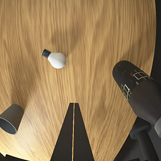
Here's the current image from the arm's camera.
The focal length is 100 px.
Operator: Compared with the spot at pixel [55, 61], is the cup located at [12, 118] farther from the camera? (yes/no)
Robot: yes
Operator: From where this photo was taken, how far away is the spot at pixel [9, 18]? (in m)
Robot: The spot at pixel [9, 18] sits about 0.177 meters away.
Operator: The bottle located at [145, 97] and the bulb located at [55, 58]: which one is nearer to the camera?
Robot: The bottle, I think.
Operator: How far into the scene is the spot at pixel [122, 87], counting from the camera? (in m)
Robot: Roughly 0.172 meters.
